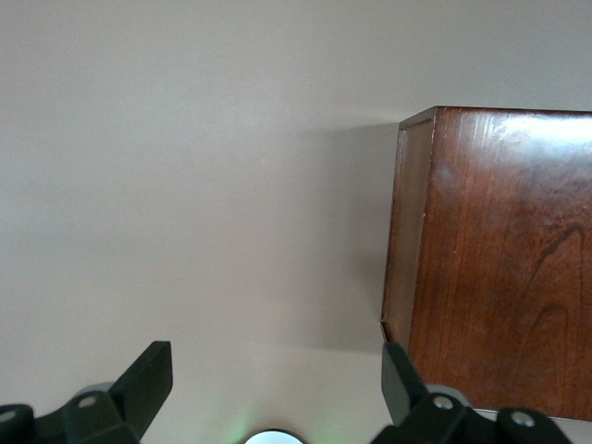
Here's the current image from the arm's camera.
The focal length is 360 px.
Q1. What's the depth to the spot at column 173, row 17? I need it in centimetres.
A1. 56.8 centimetres.

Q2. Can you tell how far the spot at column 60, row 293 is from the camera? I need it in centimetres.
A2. 69.0 centimetres.

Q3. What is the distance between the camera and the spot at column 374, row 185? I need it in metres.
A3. 0.591 metres.

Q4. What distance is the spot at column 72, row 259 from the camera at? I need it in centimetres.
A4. 67.3 centimetres.

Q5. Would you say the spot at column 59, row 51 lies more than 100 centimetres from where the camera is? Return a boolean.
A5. False

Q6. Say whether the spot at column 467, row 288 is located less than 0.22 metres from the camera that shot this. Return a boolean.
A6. False

